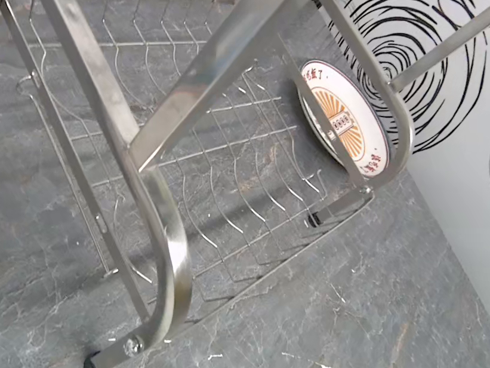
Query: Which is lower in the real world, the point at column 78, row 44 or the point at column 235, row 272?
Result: the point at column 235, row 272
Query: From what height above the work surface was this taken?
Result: 11.3 inches
